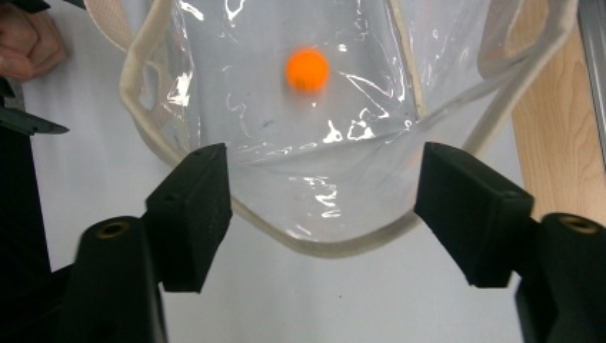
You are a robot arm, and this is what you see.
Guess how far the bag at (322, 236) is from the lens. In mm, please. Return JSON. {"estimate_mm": 315}
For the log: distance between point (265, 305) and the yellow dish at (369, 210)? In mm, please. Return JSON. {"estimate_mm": null}
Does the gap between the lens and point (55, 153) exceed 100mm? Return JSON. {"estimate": true}
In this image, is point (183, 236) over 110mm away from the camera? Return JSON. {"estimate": false}
